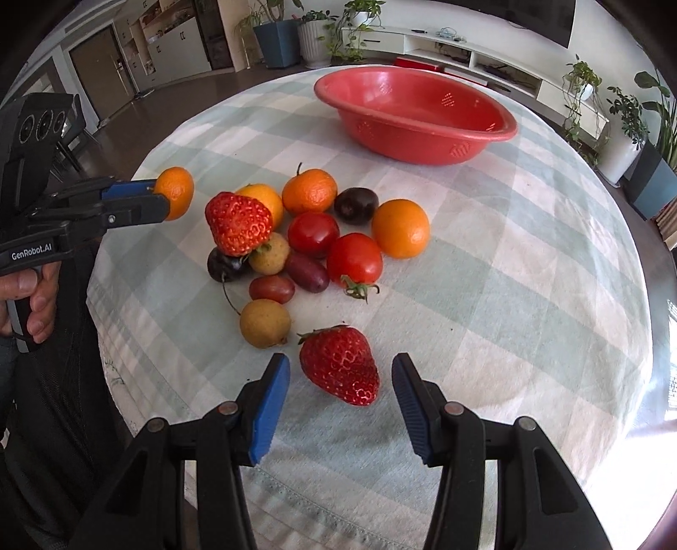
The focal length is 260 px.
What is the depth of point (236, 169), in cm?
22.0
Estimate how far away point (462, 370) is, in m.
0.128
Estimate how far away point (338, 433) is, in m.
0.118
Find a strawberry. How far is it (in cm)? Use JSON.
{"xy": [341, 366], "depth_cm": 10.9}
